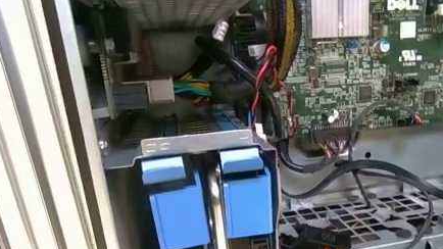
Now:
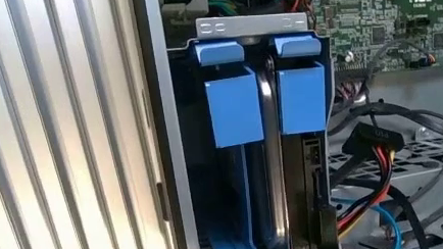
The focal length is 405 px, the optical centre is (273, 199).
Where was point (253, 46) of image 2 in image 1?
[202, 154]
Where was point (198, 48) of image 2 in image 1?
[144, 164]
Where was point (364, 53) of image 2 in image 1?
[350, 111]
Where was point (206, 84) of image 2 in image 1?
[151, 197]
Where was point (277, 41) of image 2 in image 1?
[221, 156]
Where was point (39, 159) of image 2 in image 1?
[32, 204]
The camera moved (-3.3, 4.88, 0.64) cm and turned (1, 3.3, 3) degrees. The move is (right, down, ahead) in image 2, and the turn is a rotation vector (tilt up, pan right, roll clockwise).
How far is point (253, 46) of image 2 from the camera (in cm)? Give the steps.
Same point in image 1: (202, 154)
Lens distortion: small
Corrected for the turn = (202, 154) rotated by (-1, -3.3, -3) degrees = (176, 165)
Disparity in y = 165 - 46 = 119 px
Pixels from centre = 165 - 199 = -34 px
Depth = (focal length × move down - pixels from centre × move ahead) / disparity = (405 × 4.88 - (-34) × 0.64) / 119 = (1976.4 - (-21.76)) / 119 = 1998.16 / 119 = 16.8 cm
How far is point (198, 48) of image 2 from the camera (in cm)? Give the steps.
Same point in image 1: (144, 164)
Lens distortion: small
Corrected for the turn = (144, 164) rotated by (-1, -3.3, -3) degrees = (116, 178)
Disparity in y = 178 - 48 = 130 px
Pixels from centre = 178 - 199 = -21 px
Depth = (focal length × move down - pixels from centre × move ahead) / disparity = (405 × 4.88 - (-21) × 0.64) / 130 = (1976.4 - (-13.44)) / 130 = 1989.84 / 130 = 15.3 cm
